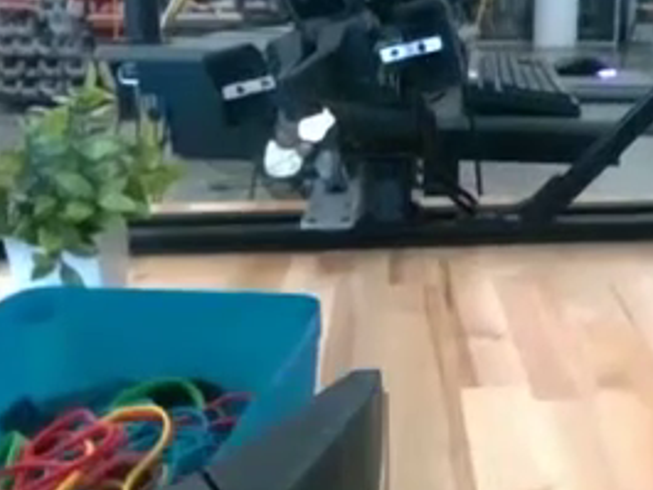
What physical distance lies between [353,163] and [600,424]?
364mm

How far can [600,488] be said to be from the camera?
41.6 cm

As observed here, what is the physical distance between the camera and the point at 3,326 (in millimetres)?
498

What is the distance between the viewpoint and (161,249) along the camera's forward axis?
0.789 meters

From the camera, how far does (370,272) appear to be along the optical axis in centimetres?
70.2

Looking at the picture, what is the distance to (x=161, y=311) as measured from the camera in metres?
0.509

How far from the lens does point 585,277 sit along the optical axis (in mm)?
667

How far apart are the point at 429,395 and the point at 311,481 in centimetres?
46.1

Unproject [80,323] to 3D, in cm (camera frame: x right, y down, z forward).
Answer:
(-14.7, 4.9, 52.6)

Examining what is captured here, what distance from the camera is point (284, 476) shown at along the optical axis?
74mm

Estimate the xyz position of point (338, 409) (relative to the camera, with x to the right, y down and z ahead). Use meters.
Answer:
(0.002, 0.019, 0.092)

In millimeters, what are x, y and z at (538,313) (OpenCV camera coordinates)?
(167, 54, 613)

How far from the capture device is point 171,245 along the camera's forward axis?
0.783 m

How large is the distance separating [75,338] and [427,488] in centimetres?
23.9

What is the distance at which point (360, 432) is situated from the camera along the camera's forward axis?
0.090 metres
